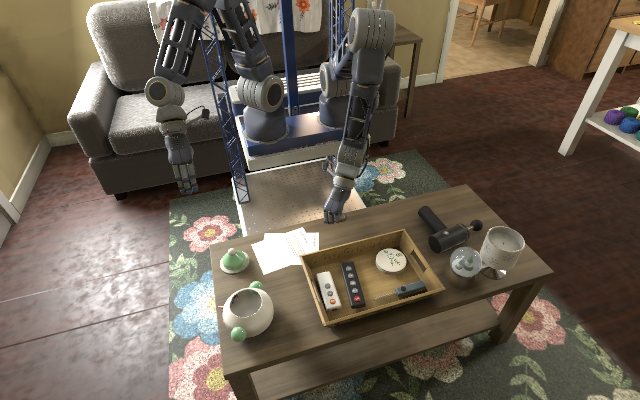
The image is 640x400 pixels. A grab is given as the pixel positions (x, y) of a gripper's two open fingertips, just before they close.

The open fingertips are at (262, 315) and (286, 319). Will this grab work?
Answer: No

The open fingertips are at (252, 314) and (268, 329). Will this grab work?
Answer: Yes

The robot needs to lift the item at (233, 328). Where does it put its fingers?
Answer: [[255, 304], [279, 307]]

